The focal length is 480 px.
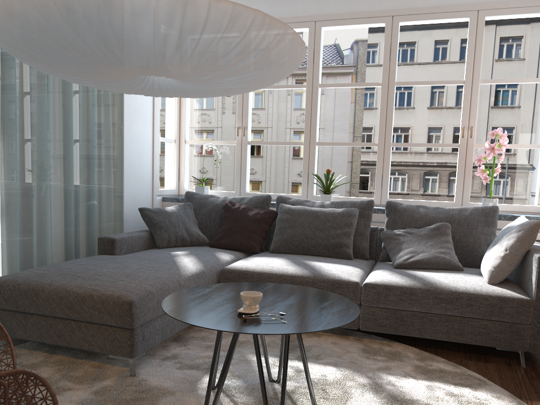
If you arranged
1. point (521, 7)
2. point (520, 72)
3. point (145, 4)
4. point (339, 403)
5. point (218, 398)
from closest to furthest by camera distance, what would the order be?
1. point (145, 4)
2. point (218, 398)
3. point (339, 403)
4. point (521, 7)
5. point (520, 72)

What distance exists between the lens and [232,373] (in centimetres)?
239

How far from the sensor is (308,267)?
319cm

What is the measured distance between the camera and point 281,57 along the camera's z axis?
2.14 metres

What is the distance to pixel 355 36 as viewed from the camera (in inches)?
2294

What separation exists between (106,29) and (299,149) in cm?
6056

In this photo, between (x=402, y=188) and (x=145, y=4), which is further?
(x=402, y=188)

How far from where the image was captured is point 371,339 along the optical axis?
3.01 metres

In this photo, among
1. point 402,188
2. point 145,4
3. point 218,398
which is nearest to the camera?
point 145,4

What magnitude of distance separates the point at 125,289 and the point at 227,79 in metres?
1.16

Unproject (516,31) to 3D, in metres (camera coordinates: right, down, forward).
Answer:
(25.68, -17.74, 50.91)

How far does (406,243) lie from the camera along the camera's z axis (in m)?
3.40

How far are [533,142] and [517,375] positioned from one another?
5473 centimetres

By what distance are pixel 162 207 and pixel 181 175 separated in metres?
0.45

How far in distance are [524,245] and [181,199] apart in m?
3.00

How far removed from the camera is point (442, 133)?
55.1m

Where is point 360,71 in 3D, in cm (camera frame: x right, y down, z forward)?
(1081, -1561, 5833)

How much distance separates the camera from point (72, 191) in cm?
350

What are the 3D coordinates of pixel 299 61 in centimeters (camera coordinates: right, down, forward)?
(14, -67, 232)

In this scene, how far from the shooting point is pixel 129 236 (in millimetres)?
3583

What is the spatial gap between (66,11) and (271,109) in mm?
62383

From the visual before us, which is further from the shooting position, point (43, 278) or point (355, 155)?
point (355, 155)

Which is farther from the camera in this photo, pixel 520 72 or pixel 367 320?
pixel 520 72
